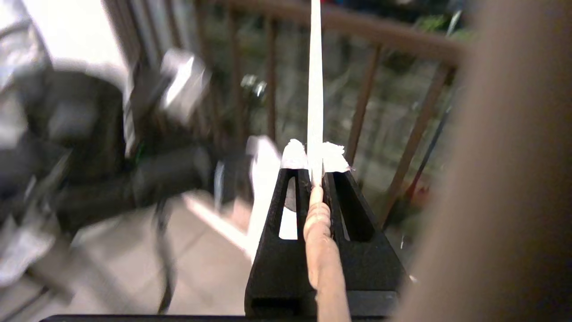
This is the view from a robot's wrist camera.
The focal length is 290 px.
From the camera, how far is the spot at (x=237, y=278)? Roughly is fine.
Around 122 cm.

How far away does the spot at (x=217, y=255) sit from the point where this was shot? Roughly is fine.
Approximately 129 cm.

Tell me if the spot at (x=201, y=298) is nearer to the camera than 67 cm. (yes/no)
No

How far away from the viewer does the spot at (x=24, y=286) sit? Roughly is fine.
Roughly 122 cm.

